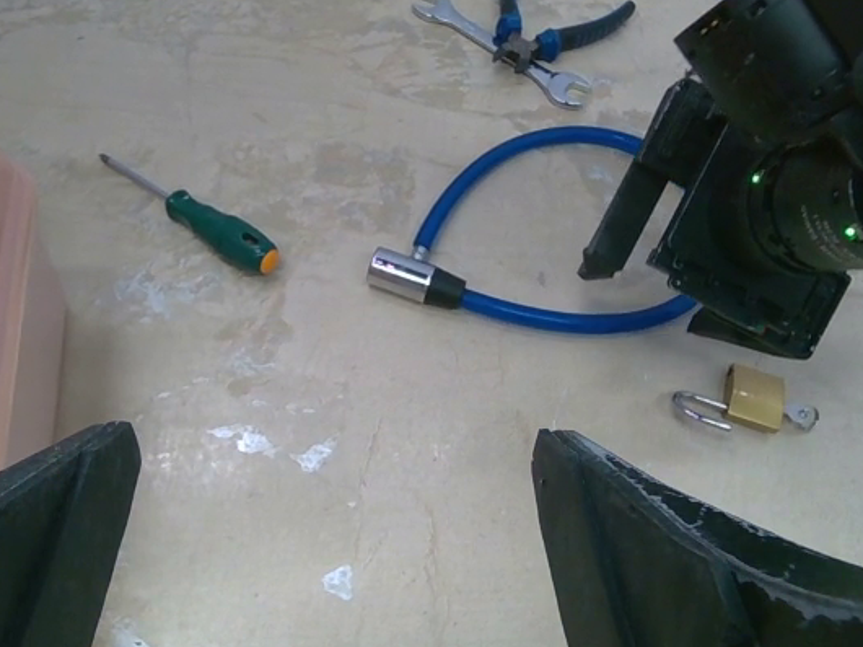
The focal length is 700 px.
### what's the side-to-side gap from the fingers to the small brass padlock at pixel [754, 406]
Just about 0.238 m to the right.

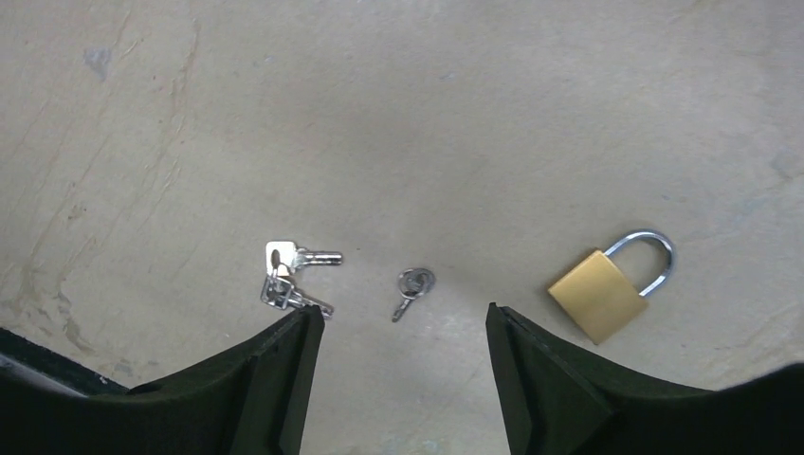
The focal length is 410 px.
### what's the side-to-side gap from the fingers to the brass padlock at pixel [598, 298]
Just about 0.090 m to the right.

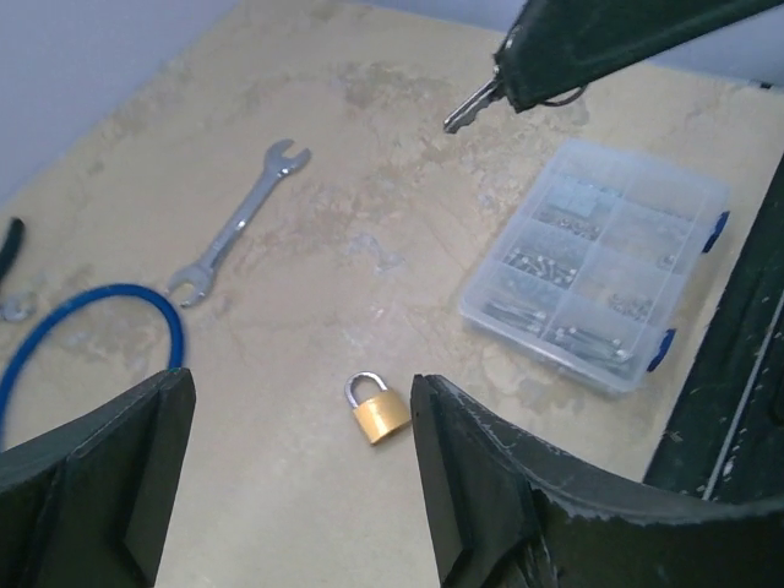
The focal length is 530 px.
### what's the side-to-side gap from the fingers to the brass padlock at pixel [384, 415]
Just about 0.049 m to the right.

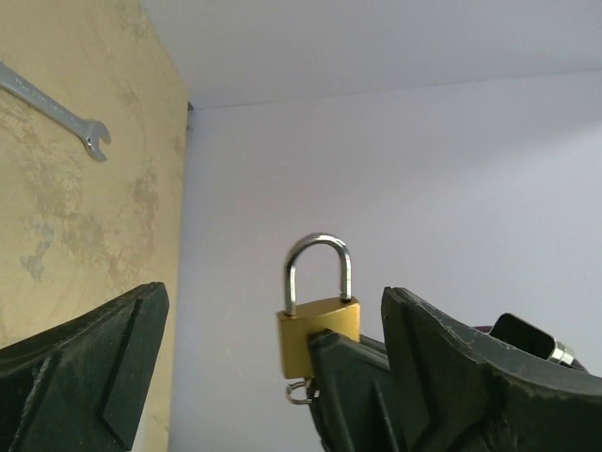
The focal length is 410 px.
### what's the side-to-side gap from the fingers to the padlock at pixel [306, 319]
Just about 0.013 m to the right.

